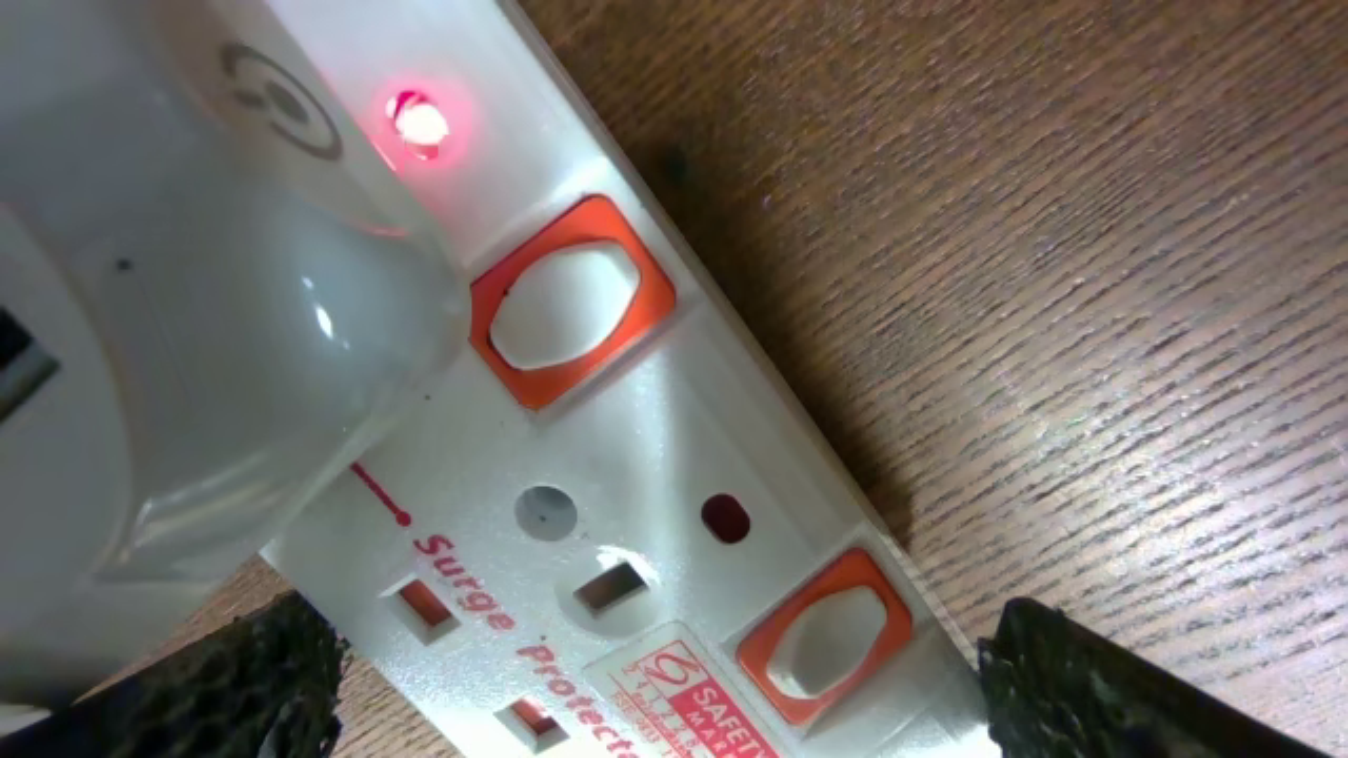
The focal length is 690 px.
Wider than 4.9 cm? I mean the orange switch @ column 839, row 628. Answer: No
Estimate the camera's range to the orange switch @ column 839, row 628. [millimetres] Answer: 87
